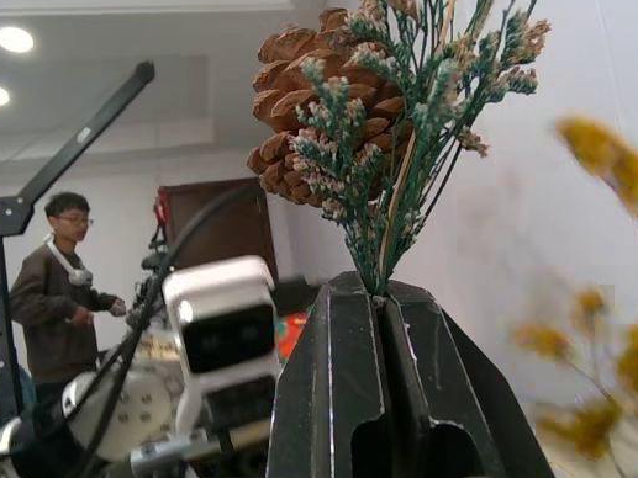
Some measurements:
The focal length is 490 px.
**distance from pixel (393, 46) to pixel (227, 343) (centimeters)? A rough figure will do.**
14

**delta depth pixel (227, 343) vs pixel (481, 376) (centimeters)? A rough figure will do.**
13

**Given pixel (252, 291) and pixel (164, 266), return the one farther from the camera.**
pixel (164, 266)

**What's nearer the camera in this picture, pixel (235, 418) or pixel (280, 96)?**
pixel (280, 96)

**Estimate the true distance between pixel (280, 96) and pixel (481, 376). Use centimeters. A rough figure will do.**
7

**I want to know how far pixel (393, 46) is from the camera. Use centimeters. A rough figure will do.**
9

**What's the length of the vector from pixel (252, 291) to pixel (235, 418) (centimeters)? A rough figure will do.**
5

